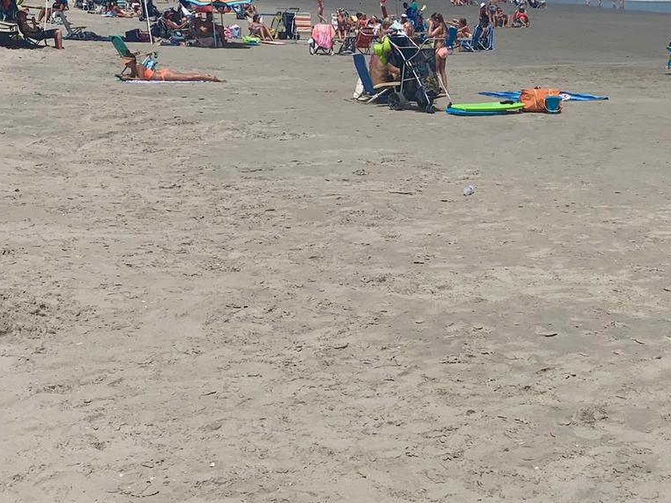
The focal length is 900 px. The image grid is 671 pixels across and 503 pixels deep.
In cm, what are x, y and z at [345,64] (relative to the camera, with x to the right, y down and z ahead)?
(29, -448, 2203)

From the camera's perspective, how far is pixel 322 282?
647 cm

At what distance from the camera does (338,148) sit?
11.3 metres

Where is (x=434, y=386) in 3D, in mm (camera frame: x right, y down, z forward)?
(539, 732, 4823)

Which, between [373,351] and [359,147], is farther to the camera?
[359,147]

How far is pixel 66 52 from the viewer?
23.6 m

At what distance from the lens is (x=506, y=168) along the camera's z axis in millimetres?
9900

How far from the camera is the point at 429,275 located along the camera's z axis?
6.53m

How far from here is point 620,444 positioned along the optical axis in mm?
4098

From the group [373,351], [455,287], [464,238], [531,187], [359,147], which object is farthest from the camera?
[359,147]

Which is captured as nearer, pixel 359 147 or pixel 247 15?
pixel 359 147

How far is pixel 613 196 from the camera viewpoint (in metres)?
8.54

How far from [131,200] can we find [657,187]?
515 cm

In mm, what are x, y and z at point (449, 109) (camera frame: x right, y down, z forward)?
(1760, -2169, 13796)

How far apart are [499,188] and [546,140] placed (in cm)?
273

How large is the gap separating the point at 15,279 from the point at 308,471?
3.27m

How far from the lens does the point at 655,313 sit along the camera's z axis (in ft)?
18.5

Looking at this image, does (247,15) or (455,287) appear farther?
(247,15)

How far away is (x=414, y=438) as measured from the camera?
4300 millimetres

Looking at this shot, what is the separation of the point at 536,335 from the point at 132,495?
262 cm

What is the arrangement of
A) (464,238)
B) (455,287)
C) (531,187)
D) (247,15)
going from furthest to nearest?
(247,15) → (531,187) → (464,238) → (455,287)

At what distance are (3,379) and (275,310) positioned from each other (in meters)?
1.67

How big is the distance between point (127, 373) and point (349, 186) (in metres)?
4.54
